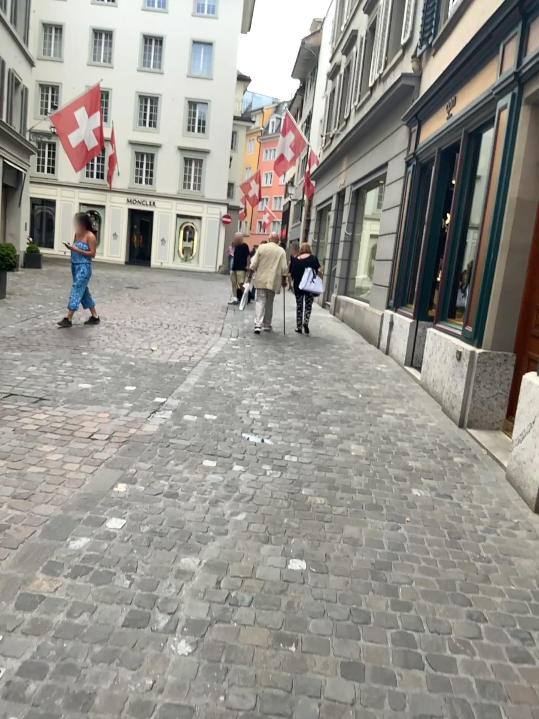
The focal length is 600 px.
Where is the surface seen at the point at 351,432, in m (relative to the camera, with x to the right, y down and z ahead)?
(0.66, 0.64, 4.78)

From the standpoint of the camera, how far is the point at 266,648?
211 cm

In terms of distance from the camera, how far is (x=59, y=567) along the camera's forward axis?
8.08ft

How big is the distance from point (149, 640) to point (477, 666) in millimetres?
1162

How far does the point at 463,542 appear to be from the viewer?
308 centimetres

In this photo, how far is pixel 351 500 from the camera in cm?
347

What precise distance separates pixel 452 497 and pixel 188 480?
1.59 meters

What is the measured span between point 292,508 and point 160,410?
184 centimetres

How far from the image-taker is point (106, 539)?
107 inches

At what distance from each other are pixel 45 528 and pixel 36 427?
4.78 ft

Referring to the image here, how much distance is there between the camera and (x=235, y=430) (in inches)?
180

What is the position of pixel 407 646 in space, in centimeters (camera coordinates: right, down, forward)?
(51, 107, 219)

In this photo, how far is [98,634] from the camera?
2.10 metres

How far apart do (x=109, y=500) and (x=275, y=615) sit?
1.20 m

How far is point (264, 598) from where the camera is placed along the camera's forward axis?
2.41 metres

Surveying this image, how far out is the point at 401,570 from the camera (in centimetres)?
273

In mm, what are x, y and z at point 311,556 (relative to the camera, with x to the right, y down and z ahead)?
(201, 950, 2793)
